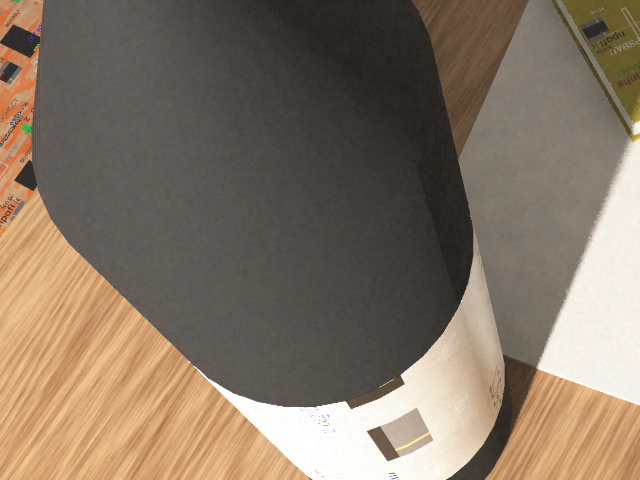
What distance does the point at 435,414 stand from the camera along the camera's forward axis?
32.6cm

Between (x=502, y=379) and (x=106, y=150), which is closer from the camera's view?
(x=106, y=150)

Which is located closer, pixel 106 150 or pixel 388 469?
pixel 106 150

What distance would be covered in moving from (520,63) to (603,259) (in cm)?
9.9

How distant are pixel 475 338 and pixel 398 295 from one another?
77 mm

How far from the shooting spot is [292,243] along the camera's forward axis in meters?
0.212

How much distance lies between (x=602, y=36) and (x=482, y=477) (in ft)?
0.624

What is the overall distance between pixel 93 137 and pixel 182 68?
2.5 cm

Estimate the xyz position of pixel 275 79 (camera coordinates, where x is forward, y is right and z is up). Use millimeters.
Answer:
(196, -8, 28)

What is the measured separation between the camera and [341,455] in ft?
1.095

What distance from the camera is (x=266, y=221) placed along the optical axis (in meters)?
0.208

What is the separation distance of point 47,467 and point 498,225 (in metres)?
0.211

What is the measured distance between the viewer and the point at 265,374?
264 mm

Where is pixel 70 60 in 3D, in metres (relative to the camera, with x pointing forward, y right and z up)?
(0.195, -0.043, 0.031)

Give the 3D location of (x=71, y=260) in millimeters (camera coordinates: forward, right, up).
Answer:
(506, -111, -9)

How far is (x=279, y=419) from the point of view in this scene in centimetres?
30.4

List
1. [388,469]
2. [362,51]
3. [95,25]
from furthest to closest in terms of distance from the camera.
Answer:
[388,469], [362,51], [95,25]

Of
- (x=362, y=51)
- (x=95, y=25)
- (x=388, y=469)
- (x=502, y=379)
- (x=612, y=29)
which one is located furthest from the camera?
(x=612, y=29)

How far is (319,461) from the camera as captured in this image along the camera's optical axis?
346 millimetres

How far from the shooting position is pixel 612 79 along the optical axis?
46.3 centimetres

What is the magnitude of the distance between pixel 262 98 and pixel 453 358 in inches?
5.20

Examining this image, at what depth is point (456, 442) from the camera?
0.361 meters
